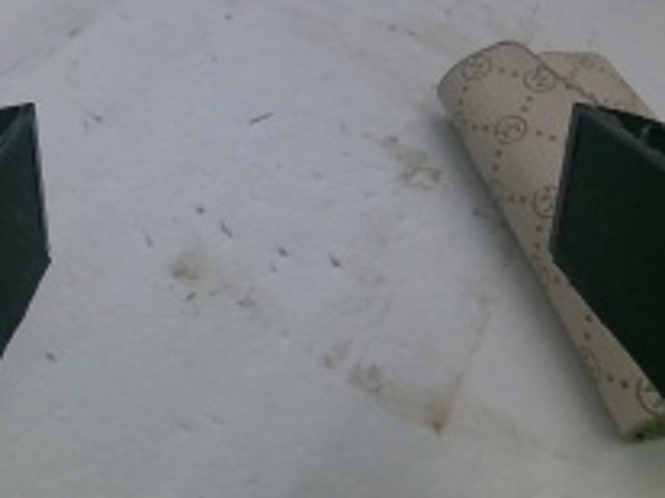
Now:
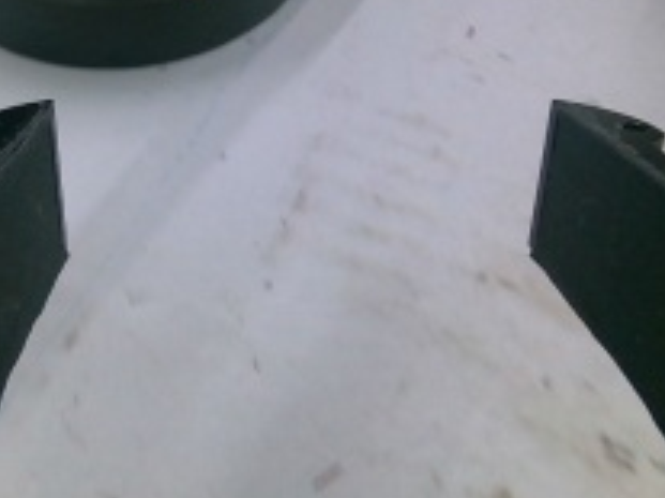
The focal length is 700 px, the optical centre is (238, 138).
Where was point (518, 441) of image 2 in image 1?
[410, 114]
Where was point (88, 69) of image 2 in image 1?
out of view
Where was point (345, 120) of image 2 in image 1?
out of view
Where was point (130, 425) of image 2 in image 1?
[115, 81]
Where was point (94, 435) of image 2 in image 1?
[87, 84]
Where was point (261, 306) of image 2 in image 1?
[223, 29]
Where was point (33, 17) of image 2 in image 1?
out of view
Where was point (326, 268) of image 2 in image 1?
[275, 13]
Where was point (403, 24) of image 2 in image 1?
out of view
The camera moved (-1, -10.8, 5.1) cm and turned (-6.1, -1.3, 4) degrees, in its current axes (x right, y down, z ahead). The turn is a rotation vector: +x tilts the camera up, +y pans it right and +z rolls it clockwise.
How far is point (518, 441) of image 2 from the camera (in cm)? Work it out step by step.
Same point in image 1: (410, 114)
Lens distortion: small
With the camera's turn undone = (410, 114) rotated by (6.1, 1.3, -4) degrees = (424, 26)
Shift in y = 26 − 441 = -415 px
Pixels from centre = 26 − 138 = -112 px
Depth = (focal length × move down − pixels from centre × move ahead) / shift = (700 × (-10.8) − (-112) × 5.1) / (-415) = (-7560 − (-571.2)) / (-415) = -6988.8 / (-415) = 16.8 cm
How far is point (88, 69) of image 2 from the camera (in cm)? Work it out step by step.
Same point in image 1: out of view, so can't triangulate
Estimated depth ≈ 23.6 cm
